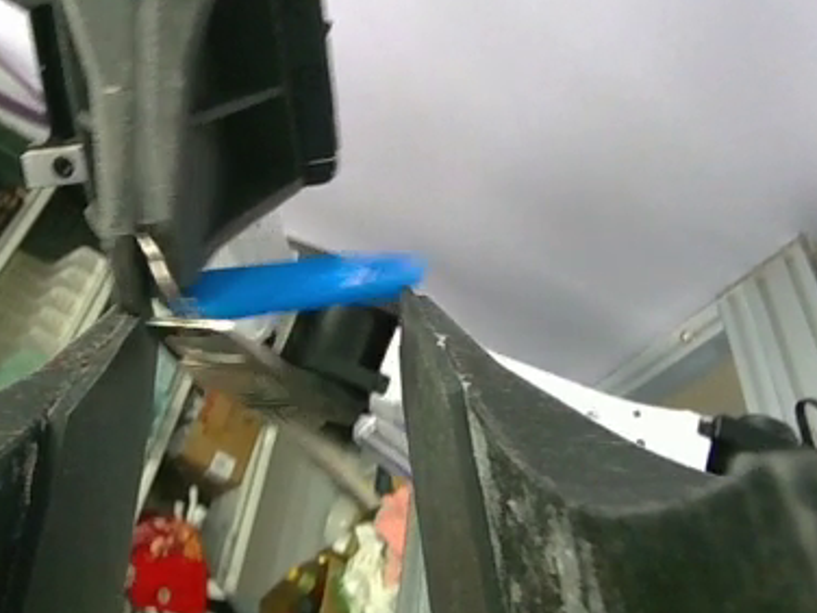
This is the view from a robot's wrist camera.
Input: From where this photo was taken, how far away is the blue oval key near (318, 283) (cm)? Round it.
Output: 14 centimeters.
